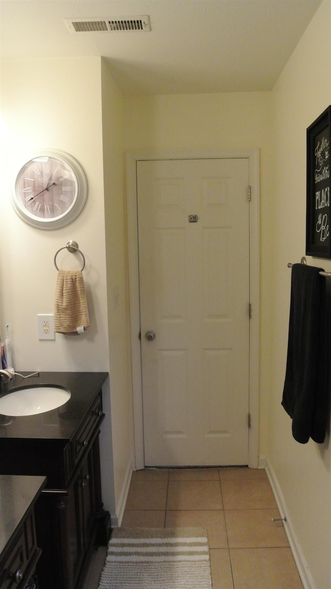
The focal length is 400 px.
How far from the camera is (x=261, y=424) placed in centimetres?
267

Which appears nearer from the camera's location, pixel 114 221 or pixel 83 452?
pixel 83 452

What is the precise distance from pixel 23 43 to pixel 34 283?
1.07 m

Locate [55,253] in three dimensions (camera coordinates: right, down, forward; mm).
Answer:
(-545, -200, 1992)

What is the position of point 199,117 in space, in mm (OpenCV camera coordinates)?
(211, -1085, 2480)

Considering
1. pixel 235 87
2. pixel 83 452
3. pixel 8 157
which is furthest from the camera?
pixel 235 87

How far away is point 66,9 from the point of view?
1.54m

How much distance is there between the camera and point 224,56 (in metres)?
1.97

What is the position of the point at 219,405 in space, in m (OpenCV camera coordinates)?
(0.35, 0.73, 2.67)

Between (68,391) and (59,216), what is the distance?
0.82 metres

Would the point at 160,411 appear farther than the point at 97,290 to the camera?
Yes

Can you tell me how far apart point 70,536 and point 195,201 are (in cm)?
188

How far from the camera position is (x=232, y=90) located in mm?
2428

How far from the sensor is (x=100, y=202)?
6.43 ft

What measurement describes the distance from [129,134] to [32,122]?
28.7 inches

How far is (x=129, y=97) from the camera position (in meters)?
2.49

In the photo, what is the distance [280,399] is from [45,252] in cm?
152

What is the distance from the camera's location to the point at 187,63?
2.04 m

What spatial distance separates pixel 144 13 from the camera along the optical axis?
1.58 m

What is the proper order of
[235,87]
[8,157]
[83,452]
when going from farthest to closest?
[235,87], [8,157], [83,452]

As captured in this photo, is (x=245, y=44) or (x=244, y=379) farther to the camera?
(x=244, y=379)

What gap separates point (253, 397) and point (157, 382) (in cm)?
64

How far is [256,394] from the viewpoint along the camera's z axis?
8.63 ft
